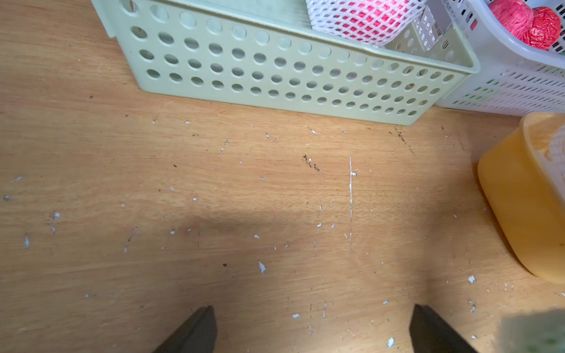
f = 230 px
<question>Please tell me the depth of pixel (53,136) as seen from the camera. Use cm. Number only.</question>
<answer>17.9</answer>
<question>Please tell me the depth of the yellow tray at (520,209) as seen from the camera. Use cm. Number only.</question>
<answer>19.8</answer>
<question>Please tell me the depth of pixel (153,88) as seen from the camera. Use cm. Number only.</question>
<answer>20.1</answer>
